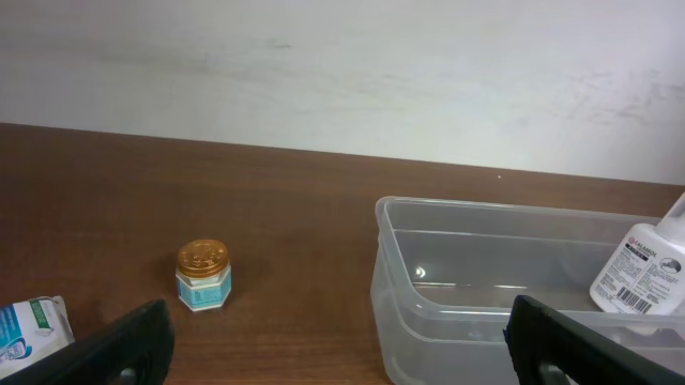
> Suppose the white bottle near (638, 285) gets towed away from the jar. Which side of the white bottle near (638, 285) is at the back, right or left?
left
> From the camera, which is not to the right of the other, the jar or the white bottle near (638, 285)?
the jar
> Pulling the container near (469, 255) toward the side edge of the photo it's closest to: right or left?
right
